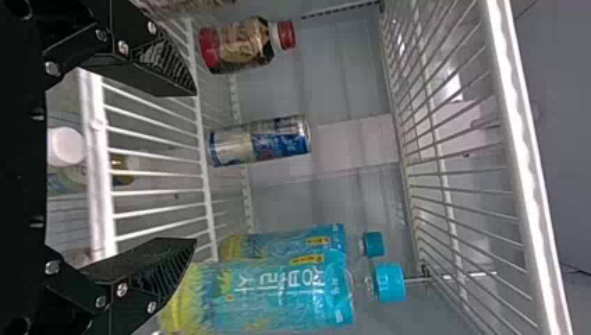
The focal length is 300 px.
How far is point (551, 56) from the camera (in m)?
0.405
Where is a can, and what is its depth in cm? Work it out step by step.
Location: (268, 140)
Edge pixels: (207, 150), (308, 133)
Apparent size = √((308 - 207)² + (150 - 133)²) = 102 px
Physical size ≈ 12.9 cm
Depth = focal length × physical size / apparent size = 300 × 12.9 / 102 = 37.9 cm
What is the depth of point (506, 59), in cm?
17.9
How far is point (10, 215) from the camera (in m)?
0.075
